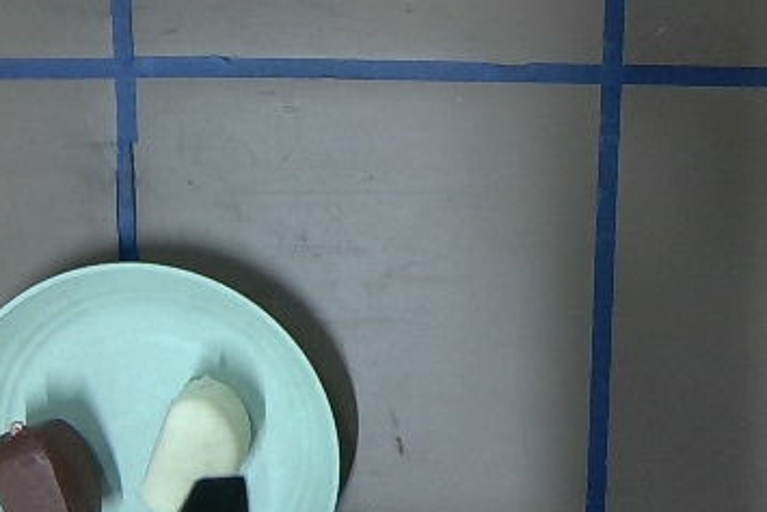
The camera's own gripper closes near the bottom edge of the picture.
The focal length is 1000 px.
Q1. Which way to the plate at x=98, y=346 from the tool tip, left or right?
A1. Left for the plate at x=98, y=346.

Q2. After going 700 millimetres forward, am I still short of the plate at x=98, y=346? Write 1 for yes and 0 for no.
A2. 0

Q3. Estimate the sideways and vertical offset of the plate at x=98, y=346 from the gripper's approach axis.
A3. It's 202 millimetres to the left and 84 millimetres down.

